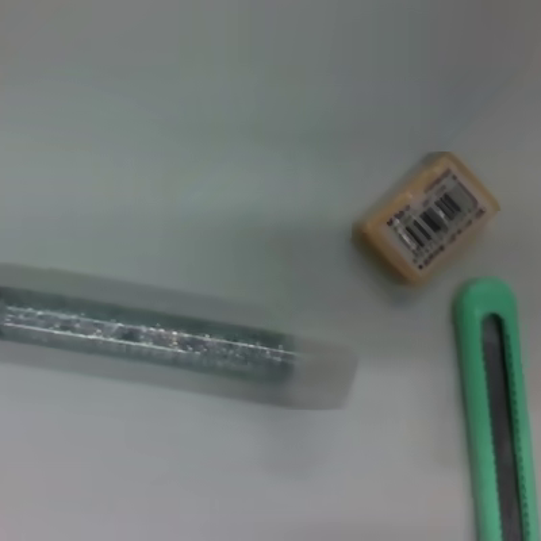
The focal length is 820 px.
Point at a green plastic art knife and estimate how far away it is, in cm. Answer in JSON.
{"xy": [486, 311], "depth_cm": 22.3}
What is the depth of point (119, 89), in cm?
22.7
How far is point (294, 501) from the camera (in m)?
0.224
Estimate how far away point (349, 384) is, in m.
0.226
